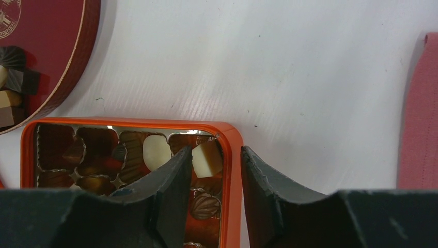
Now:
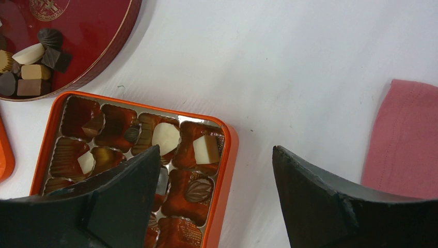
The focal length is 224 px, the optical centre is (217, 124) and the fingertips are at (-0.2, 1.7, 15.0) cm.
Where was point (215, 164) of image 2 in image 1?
[220, 172]
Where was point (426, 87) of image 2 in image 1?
out of view
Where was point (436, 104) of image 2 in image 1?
out of view
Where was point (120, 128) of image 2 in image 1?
[107, 147]
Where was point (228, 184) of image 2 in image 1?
[238, 192]
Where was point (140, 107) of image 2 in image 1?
[117, 126]
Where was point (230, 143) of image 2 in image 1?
[230, 148]
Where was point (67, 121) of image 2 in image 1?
[43, 153]
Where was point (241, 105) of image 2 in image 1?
[239, 98]
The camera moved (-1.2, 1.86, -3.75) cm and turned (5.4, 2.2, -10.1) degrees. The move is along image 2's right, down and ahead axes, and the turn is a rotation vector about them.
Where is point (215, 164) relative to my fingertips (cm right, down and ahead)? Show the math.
Match in image 1: (220, 172)
Lens distortion: small
With the camera's turn undone = (220, 172) rotated by (-5.4, -2.2, 10.1) degrees = (201, 194)
Shift in y = 194 − 164 = 30 px
Pixels from centre = 194 − 124 = 70 px
Depth = (focal length × move down − pixels from centre × move ahead) / shift = (224 × 1.86 − 70 × (-3.75)) / 30 = (416.64 − (-262.5)) / 30 = 679.14 / 30 = 22.6 cm
Right of the camera = (x − centre x) × depth / focal length = (215 − 217) × 22.6 / 224 = -0.2 cm
Down from the camera = (y − centre y) × depth / focal length = (164 − 124) × 22.6 / 224 = 4.0 cm
From the fingertips = (right, down, depth) − fingertips = (-0.2, 4.0, 22.6) − (-0.2, 1.7, 15.0) = (0.0, 2.3, 7.6) cm
Would the fingertips close on that exact spot? no
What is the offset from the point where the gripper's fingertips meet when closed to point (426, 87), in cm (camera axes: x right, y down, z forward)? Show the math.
Match in image 1: out of view, so can't triangulate
Depth ≈ 19.4 cm
Right of the camera ≈ 18.3 cm
Down from the camera ≈ -3.3 cm
From the fingertips = (right, down, depth) − fingertips = (18.3, -3.3, 19.4) − (-0.2, 1.7, 15.0) = (18.5, -5.0, 4.4) cm
Would the fingertips close on that exact spot? no
